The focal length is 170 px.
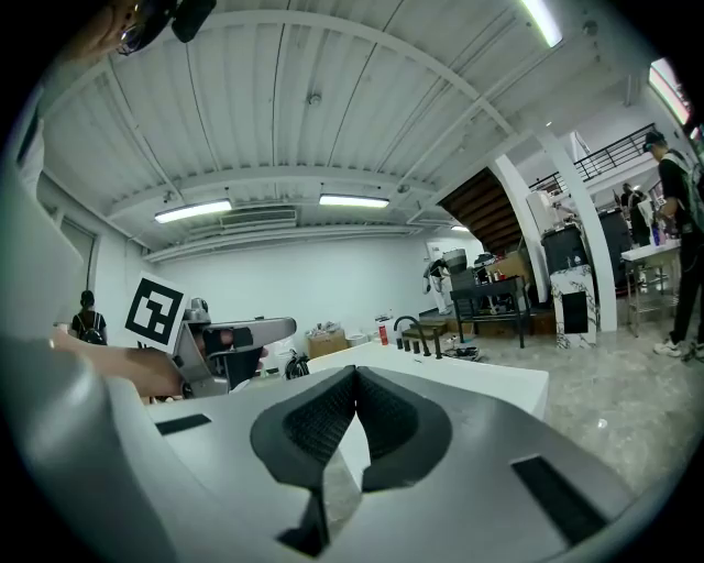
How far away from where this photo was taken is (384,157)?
2.675 meters

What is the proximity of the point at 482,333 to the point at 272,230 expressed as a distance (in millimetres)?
5197

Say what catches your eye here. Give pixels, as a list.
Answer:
- fittings (425, 339)

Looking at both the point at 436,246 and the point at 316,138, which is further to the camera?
the point at 436,246

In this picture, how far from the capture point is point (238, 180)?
2110 mm

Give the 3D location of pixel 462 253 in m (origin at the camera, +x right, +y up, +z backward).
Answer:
(2.579, 0.524, -3.489)

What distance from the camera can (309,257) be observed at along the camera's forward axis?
14.138 ft

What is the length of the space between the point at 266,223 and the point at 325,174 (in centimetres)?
171.0

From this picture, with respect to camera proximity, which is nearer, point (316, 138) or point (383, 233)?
point (316, 138)

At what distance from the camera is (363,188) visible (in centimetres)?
345.8

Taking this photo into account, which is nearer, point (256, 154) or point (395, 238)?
point (256, 154)

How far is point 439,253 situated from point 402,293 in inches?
98.85

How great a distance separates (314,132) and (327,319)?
3888mm

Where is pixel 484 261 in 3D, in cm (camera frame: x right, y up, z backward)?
(360.2, 39.9, -385.4)

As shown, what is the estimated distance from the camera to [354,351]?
6.210 ft

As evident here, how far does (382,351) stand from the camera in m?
1.703

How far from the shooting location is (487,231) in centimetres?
426.7

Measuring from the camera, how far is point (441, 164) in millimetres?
2977
